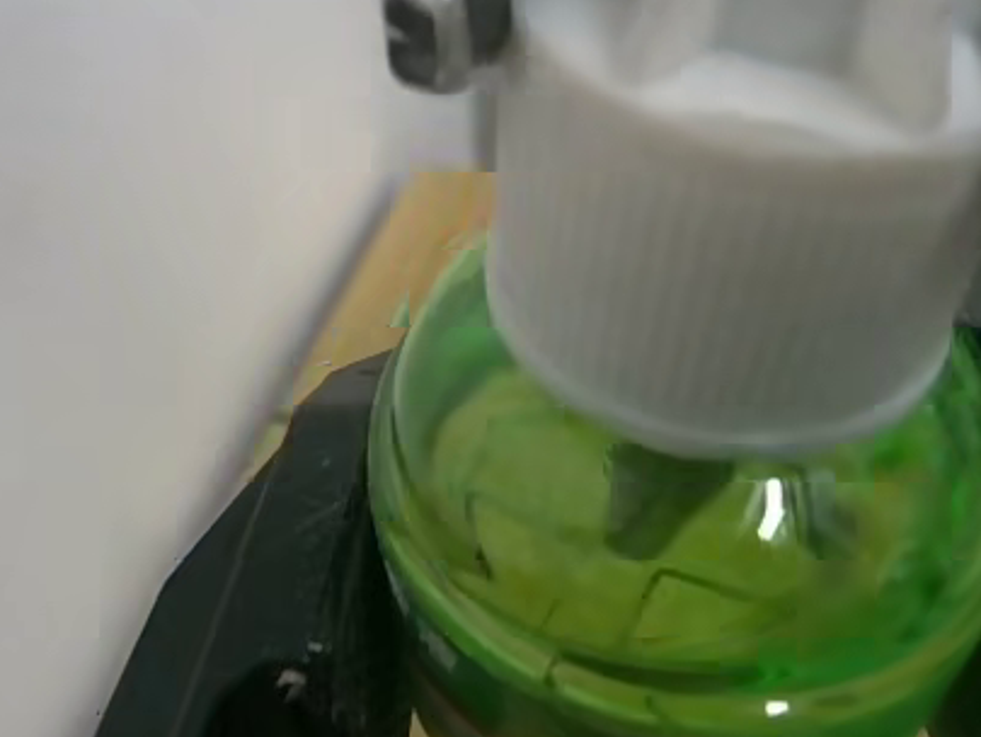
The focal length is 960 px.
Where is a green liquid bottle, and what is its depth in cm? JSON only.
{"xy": [657, 706], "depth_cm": 5.5}
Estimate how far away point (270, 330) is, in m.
0.434
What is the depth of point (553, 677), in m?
0.056
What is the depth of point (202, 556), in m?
0.062
